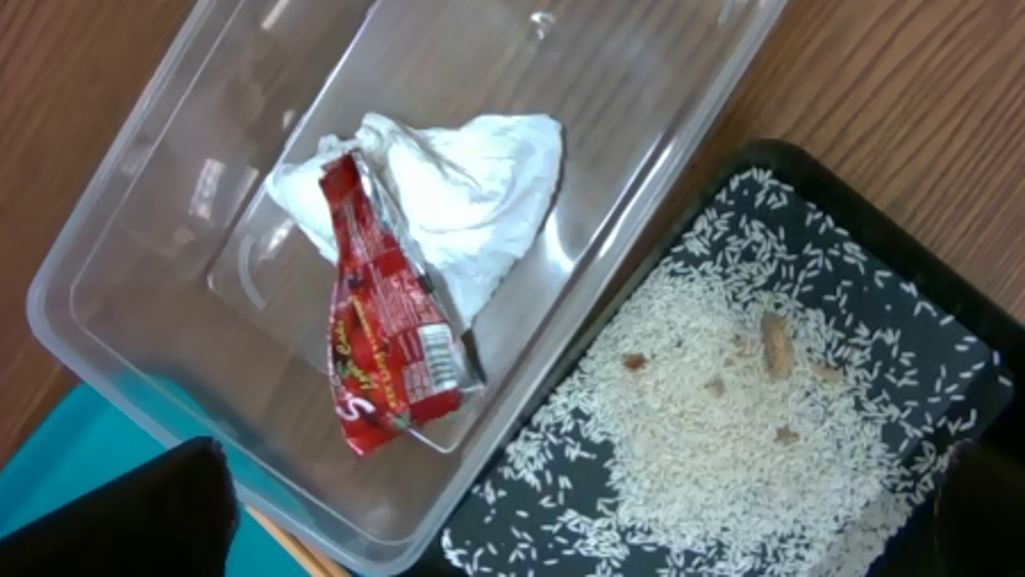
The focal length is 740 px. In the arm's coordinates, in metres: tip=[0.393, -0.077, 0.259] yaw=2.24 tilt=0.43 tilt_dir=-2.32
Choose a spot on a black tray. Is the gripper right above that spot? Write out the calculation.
Black tray: at (1021, 398)
Where the gripper would land: (624, 280)
Error right in the image ≈ 0.183 m
Error up in the image ≈ -0.052 m
Image right, in the arm's axes = (cos(yaw), sin(yaw)) = (cos(2.24), sin(2.24)) = (-0.620, 0.784)
Image up, in the arm's axes = (-sin(yaw), cos(yaw)) = (-0.784, -0.620)
Move = error right * image right + error up * image up = 0.183 * (-0.620, 0.784) + (-0.052) * (-0.784, -0.620) = (-0.073, 0.176) m
New position = tip + move = (0.393, -0.077) + (-0.073, 0.176) = (0.320, 0.099) m
Length of the move = sqrt((-0.073)^2 + 0.176^2) = 0.191 m
Lined up (within 0.02 m)? 0.191 >= 0.02, so no
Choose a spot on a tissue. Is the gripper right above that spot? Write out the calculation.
Tissue: at (457, 180)
Where the gripper would land: (624, 280)
Error right in the image ≈ -0.077 m
Error up in the image ≈ 0.048 m
Image right, in the arm's axes = (cos(yaw), sin(yaw)) = (cos(2.24), sin(2.24)) = (-0.620, 0.784)
Image up, in the arm's axes = (-sin(yaw), cos(yaw)) = (-0.784, -0.620)
Move = error right * image right + error up * image up = -0.077 * (-0.620, 0.784) + 0.048 * (-0.784, -0.620) = (0.010, -0.090) m
New position = tip + move = (0.393, -0.077) + (0.010, -0.090) = (0.403, -0.167) m
Length of the move = sqrt(0.010^2 + (-0.090)^2) = 0.091 m
Lined up (within 0.02 m)? 0.091 >= 0.02, so no
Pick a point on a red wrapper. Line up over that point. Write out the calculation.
Red wrapper: at (380, 316)
Where the gripper would land: (624, 280)
Error right in the image ≈ -0.110 m
Error up in the image ≈ -0.015 m
Image right, in the arm's axes = (cos(yaw), sin(yaw)) = (cos(2.24), sin(2.24)) = (-0.620, 0.784)
Image up, in the arm's axes = (-sin(yaw), cos(yaw)) = (-0.784, -0.620)
Move = error right * image right + error up * image up = -0.110 * (-0.620, 0.784) + (-0.015) * (-0.784, -0.620) = (0.080, -0.077) m
New position = tip + move = (0.393, -0.077) + (0.080, -0.077) = (0.473, -0.154) m
Length of the move = sqrt(0.080^2 + (-0.077)^2) = 0.111 m
Lined up to begin with (within 0.02 m)? 0.111 >= 0.02, so no
